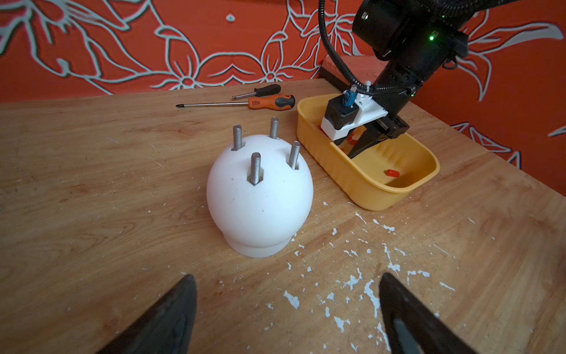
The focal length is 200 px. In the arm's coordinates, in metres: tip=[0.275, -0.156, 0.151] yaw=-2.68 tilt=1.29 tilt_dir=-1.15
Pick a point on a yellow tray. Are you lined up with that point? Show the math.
Yellow tray: at (374, 189)
Spot straight below the gripper: (265, 340)
Offset right in the picture ≈ 0.135 m
Offset up in the picture ≈ 0.148 m
Picture right, in the arm's axes = (cos(yaw), sin(yaw)) = (cos(-2.68), sin(-2.68)) = (-0.895, -0.445)
Picture up, in the arm's axes = (-sin(yaw), cos(yaw)) = (0.445, -0.895)
Move = offset right × picture right + offset up × picture up = 0.135 × (-0.895, -0.445) + 0.148 × (0.445, -0.895) = (-0.055, -0.193) m
New position = tip + move = (0.275, -0.156) + (-0.055, -0.193) = (0.220, -0.349) m
Distance to move = √((-0.055)² + (-0.193)²) = 0.201 m
Lined up (within 0.02 m)? 0.201 ≥ 0.02, so no
